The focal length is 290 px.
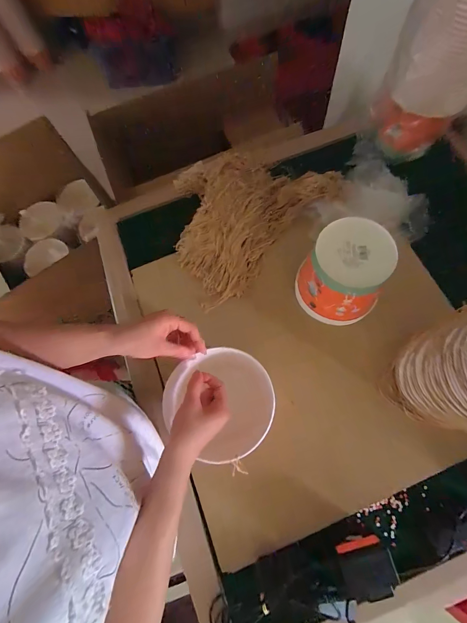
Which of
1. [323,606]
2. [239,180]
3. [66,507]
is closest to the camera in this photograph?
[66,507]

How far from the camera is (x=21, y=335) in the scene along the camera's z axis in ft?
1.230

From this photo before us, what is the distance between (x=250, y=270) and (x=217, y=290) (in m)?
0.083

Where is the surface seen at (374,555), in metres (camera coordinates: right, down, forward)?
(0.213, 0.364, 0.439)

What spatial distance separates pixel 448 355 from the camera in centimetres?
38.4

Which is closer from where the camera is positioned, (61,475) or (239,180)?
(61,475)

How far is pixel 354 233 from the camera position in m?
0.469

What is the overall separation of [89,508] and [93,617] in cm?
7.4

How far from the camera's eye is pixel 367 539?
1.508 feet

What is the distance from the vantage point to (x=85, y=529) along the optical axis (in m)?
0.267

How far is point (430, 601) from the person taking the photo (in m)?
0.439

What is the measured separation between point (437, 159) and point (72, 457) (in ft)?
2.919

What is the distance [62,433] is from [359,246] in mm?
472

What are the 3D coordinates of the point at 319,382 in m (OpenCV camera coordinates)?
(0.166, 0.133, 0.554)

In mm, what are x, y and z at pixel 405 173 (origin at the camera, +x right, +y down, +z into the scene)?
(436, -352, 700)

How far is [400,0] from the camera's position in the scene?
2.310ft

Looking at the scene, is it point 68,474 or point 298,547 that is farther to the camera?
point 298,547

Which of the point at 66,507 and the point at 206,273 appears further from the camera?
the point at 206,273

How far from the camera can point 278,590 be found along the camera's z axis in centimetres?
45.7

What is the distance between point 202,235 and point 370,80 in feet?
2.845

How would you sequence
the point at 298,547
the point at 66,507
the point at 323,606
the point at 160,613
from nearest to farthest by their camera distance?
the point at 66,507, the point at 160,613, the point at 323,606, the point at 298,547

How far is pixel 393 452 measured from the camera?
0.504 metres

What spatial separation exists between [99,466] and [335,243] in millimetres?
445
